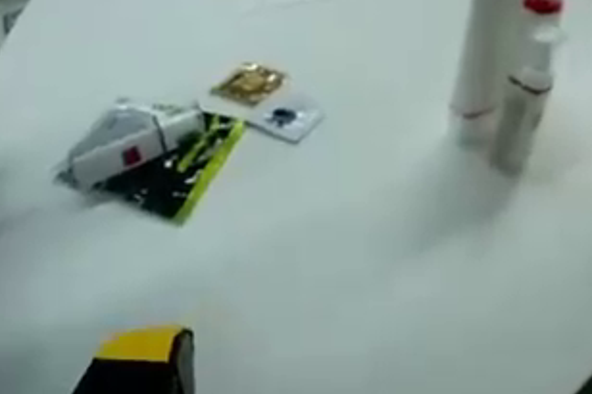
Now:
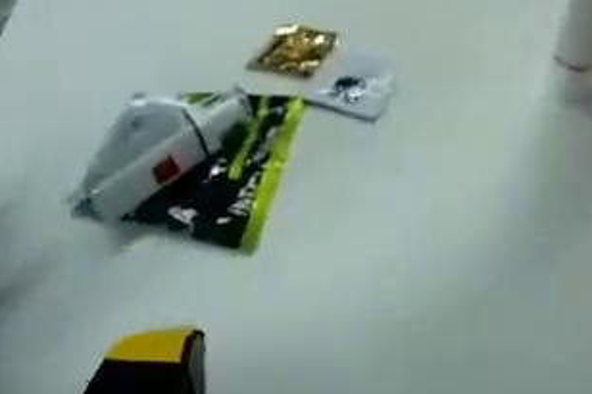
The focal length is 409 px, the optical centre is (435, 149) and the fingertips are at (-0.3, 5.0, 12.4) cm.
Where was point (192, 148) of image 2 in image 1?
[154, 143]
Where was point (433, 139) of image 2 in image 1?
[338, 161]
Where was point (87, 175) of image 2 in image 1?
[72, 151]
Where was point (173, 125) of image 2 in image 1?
[143, 125]
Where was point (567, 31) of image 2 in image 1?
[459, 83]
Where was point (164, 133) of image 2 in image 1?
[134, 129]
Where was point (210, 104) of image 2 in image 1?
[173, 114]
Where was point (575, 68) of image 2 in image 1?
[467, 115]
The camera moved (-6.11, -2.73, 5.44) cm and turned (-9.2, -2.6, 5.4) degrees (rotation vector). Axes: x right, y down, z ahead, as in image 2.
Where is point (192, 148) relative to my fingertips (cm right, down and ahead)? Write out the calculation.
In image 1: (154, 143)
Lens distortion: too large to triangulate
Estimated depth ≈ 21.7 cm
Right of the camera ≈ -14.8 cm
Down from the camera ≈ -0.1 cm
From the fingertips = (right, down, depth) - fingertips = (-14.8, -0.1, 21.7) - (-0.3, 5.0, 12.4) = (-14.5, -5.1, 9.3) cm
Between the fingers? no
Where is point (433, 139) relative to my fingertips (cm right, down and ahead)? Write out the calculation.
In image 1: (338, 161)
Lens distortion: small
Corrected for the turn = (338, 161) rotated by (9.2, 2.6, -5.4) degrees = (355, 104)
Shift in x = 355 - 433 = -78 px
Pixels from centre = 355 - 435 = -80 px
Depth = (focal length * move right - pixels from centre * move ahead) / shift = (409 * (-6.11) - (-80) * 5.44) / (-78) = (-2498.99 - (-435.2)) / (-78) = -2063.79 / (-78) = 26.5 cm
Right of the camera = (x - centre x) * depth / focal length = (433 - 435) * 26.5 / 409 = -0.1 cm
Down from the camera = (y - centre y) * depth / focal length = (139 - 149) * 26.5 / 409 = -0.6 cm
From the fingertips = (right, down, depth) - fingertips = (-0.1, -0.6, 26.5) - (-0.3, 5.0, 12.4) = (0.2, -5.6, 14.1) cm
Between the fingers? no
